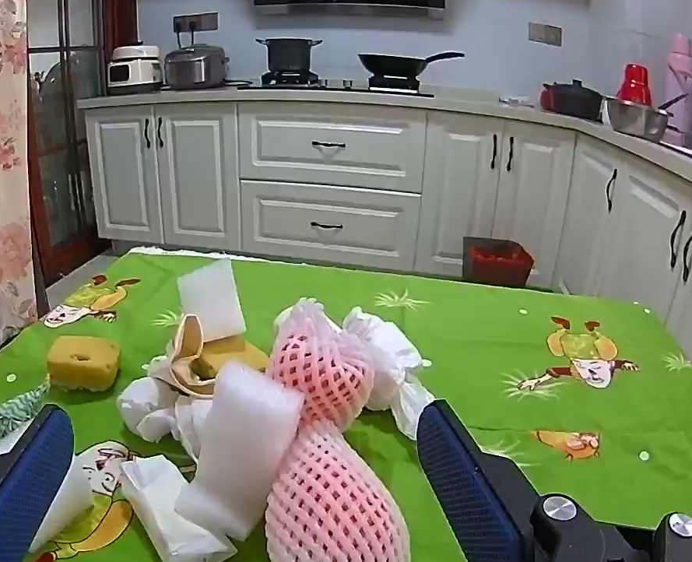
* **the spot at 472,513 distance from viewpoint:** 9.1 cm
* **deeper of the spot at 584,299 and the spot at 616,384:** The spot at 584,299
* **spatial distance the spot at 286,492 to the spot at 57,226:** 228.1 cm
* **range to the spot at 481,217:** 181.4 cm
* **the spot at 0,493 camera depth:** 6.7 cm
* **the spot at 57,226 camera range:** 203.4 cm
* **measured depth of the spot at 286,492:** 25.0 cm
